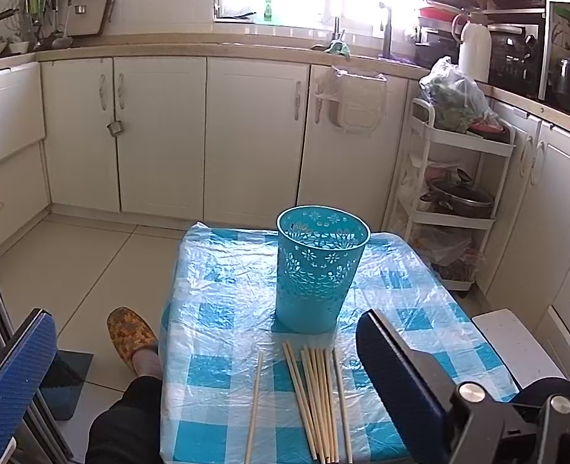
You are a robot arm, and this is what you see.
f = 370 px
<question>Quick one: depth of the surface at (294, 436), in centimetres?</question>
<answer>~38.8 centimetres.</answer>
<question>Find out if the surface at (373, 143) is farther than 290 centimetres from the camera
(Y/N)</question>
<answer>N.</answer>
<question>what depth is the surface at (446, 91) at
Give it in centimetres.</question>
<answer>~103.6 centimetres.</answer>
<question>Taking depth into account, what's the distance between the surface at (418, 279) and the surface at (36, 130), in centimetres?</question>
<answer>~145.8 centimetres.</answer>
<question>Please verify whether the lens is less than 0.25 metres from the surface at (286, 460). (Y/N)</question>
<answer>N.</answer>
